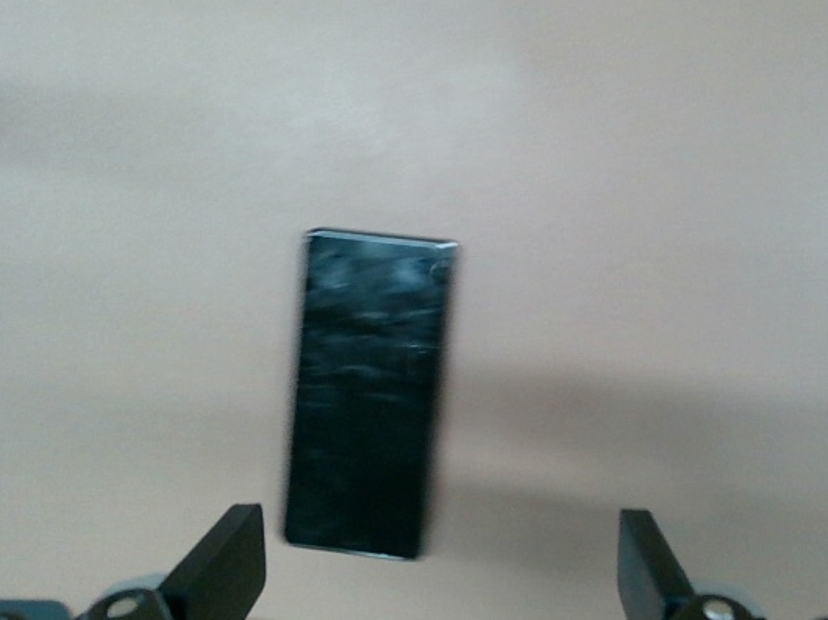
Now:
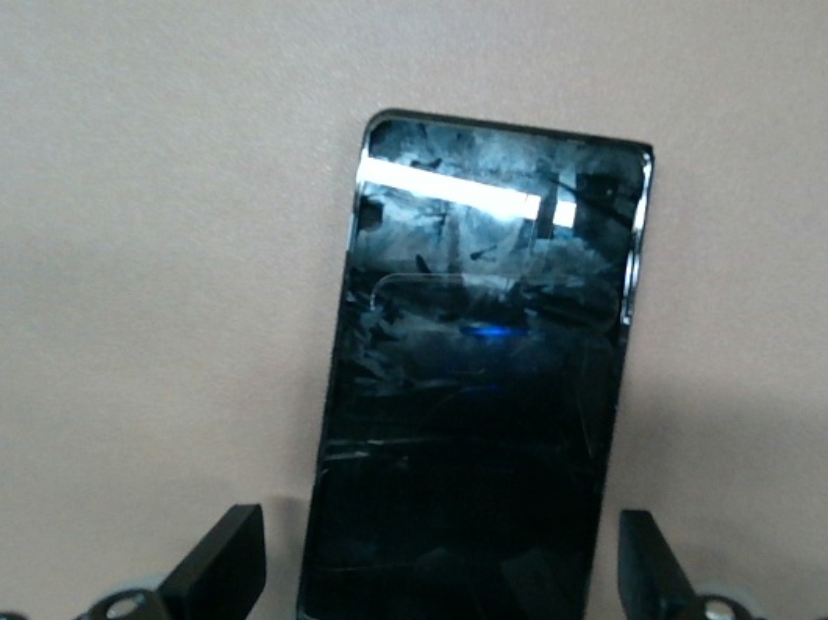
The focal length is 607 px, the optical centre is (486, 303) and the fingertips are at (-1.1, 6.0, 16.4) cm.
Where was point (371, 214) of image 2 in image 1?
[312, 283]
